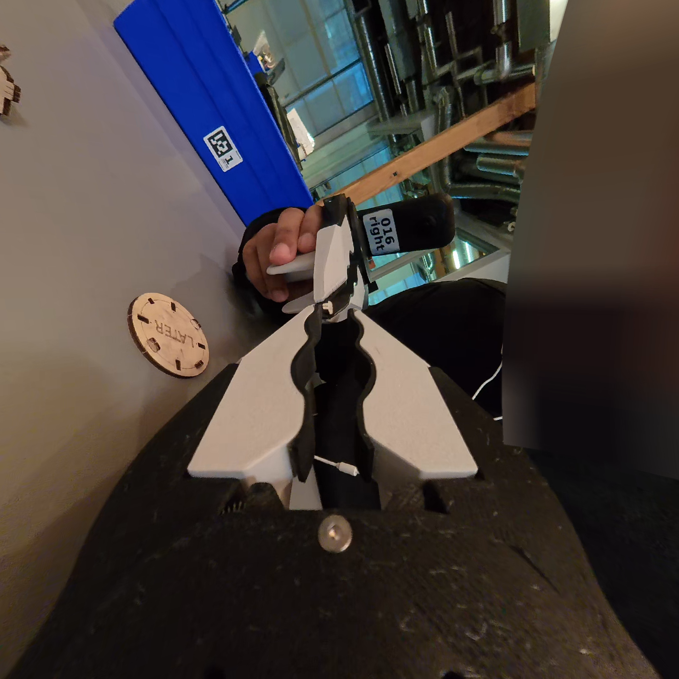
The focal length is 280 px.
Guess how far the spot at 249,146 is from the lens. I need it in mm.

~355 mm

Please compute the straight-line distance between the spot at 433,390 and the spot at 116,339. I need it in mm.

~138 mm

How far does the spot at 223,433 lie from the point of view of this shot in mm?

~72 mm

Which is further off, the spot at 116,339 or the spot at 231,466?

the spot at 116,339

